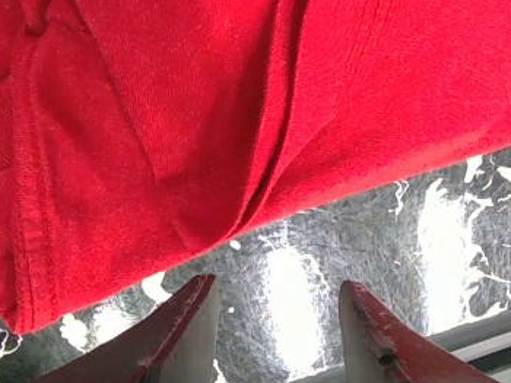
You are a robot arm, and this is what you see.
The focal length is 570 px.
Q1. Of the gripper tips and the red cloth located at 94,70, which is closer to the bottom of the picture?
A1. The gripper tips are closer to the bottom edge than the red cloth located at 94,70.

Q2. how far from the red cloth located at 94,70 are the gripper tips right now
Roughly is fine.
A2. Distance is 7 cm.

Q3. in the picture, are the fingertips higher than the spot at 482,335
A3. Yes.

